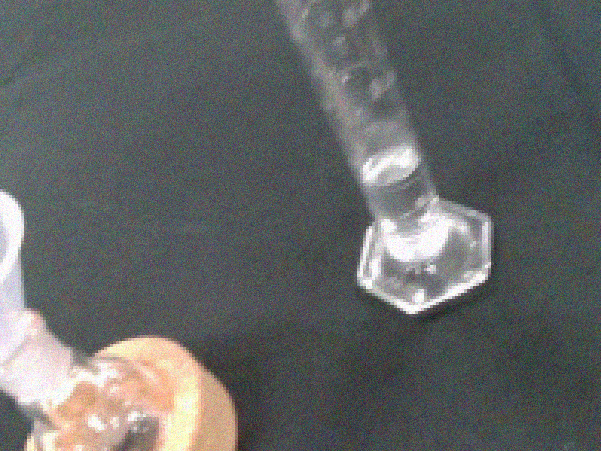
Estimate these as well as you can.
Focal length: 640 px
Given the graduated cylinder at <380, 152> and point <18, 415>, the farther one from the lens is point <18, 415>.
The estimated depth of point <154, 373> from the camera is 25.6 centimeters.
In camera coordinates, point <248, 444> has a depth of 25.3 centimeters.
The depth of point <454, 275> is 26.2 centimeters.
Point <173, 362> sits 25.6 centimeters from the camera.
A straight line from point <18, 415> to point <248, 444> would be 12.7 centimeters long.
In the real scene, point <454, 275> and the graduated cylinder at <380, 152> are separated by 6.8 centimeters, point to point.
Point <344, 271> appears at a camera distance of 29.4 centimeters.
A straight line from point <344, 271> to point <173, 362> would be 8.7 centimeters long.
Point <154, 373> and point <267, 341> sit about 5.2 centimeters from each other.
